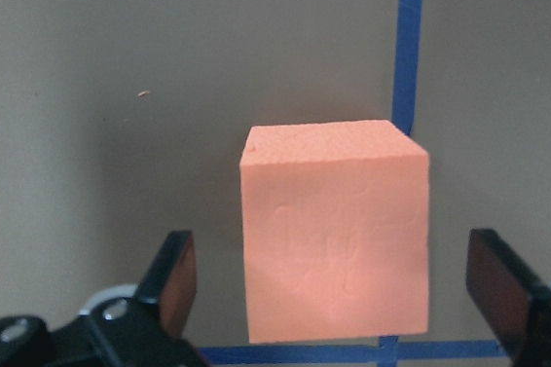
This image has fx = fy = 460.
Say the move that gets the fingers lined up with the matte orange foam cube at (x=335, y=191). Answer in centimetres. A rough figure will do. Just the number. Use signs: + is right and up.
[+0, +2]

distance from camera to the matte orange foam cube, in centimetres? A rough figure will do. Just the number.
14

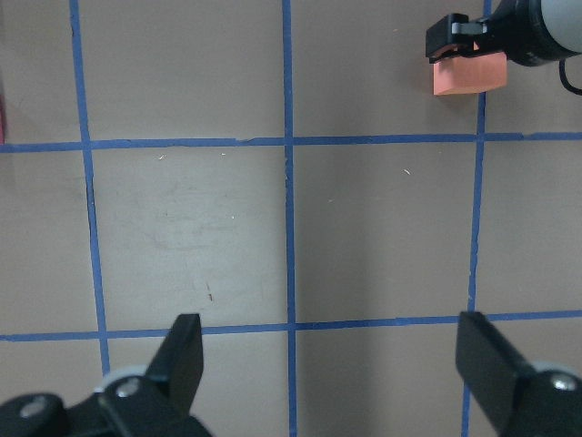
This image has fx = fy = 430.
Say the move that gets the fingers lined up with the matte orange foam cube at (x=484, y=73). Answer in centimetres. A rough figure will do. Just the number. Positive means right and up.
[+18, +13]

distance from camera to the matte orange foam cube at (x=484, y=73), in centimetres? A rough figure will do. Just the number.
46

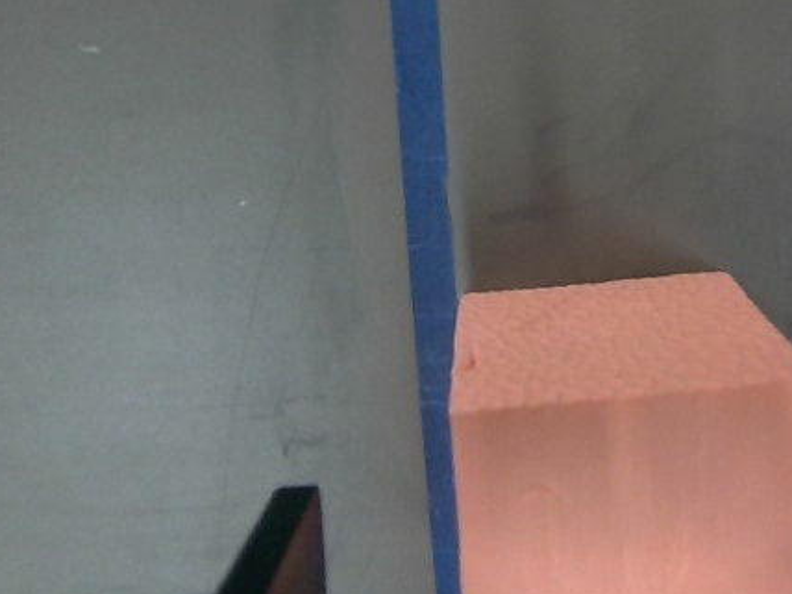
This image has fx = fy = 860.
distance from camera to the matte orange foam cube, in centimetres? A rough figure will do. Just the number.
13

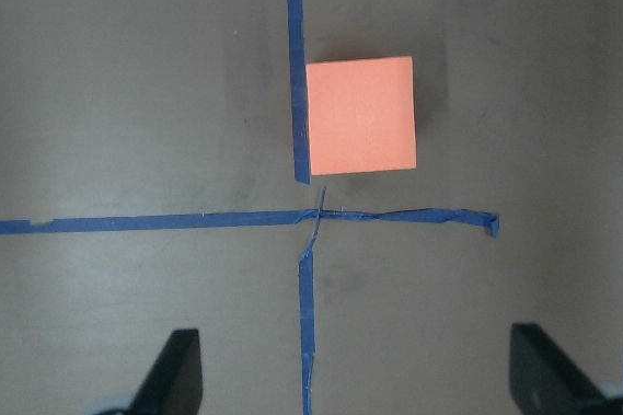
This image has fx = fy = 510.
distance from camera to the matte orange foam cube, in centimetres? A rough figure will do. Just the number.
28

